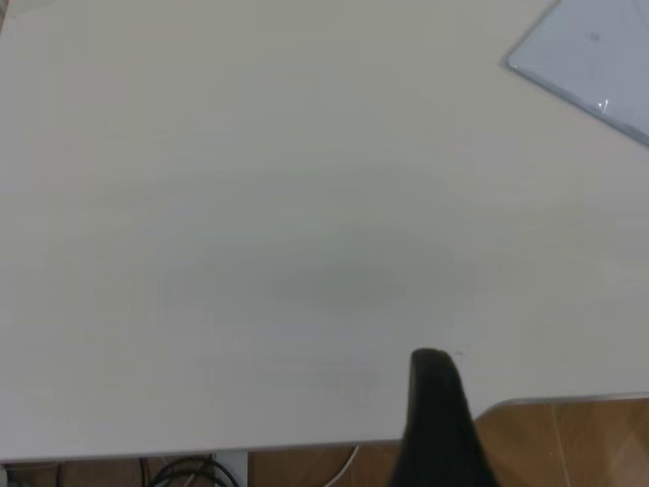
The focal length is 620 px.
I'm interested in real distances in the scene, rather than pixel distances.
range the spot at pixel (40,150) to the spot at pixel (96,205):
3.2 in.
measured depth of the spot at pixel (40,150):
21.8 in.
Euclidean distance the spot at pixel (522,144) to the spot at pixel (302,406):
11.9 in.
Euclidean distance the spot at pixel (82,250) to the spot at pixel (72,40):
9.1 in.
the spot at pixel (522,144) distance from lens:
22.0 in.
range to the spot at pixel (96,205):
20.8 in.
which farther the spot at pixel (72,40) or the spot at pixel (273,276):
The spot at pixel (72,40).
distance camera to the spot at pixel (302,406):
18.0 in.
